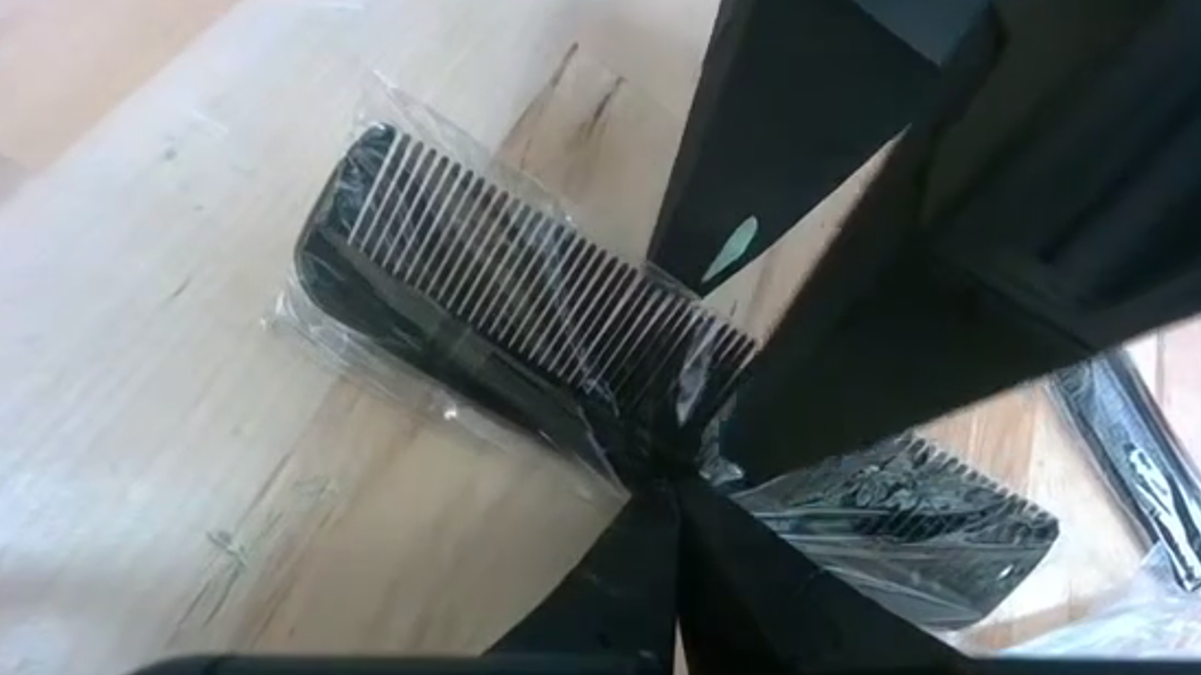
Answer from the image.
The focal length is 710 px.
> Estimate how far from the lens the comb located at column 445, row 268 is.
approx. 0.096 meters
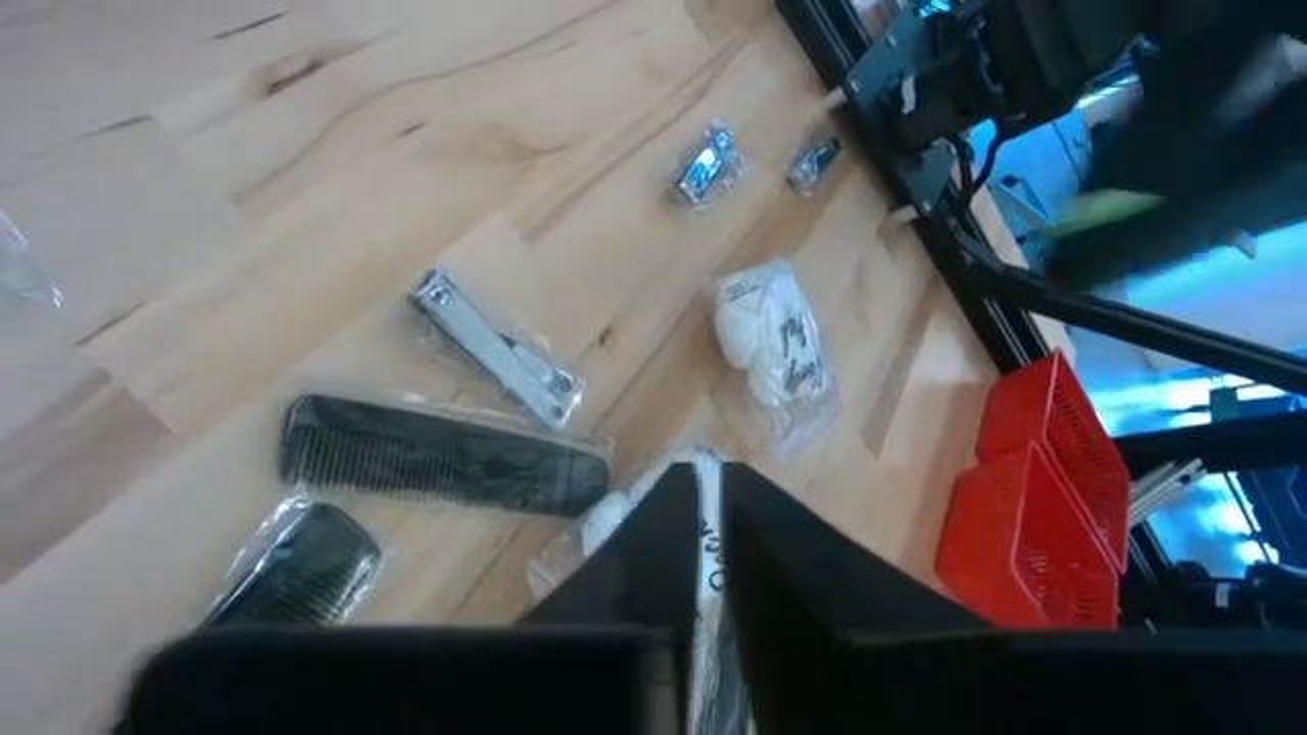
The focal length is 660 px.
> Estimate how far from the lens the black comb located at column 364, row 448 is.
approx. 0.224 meters
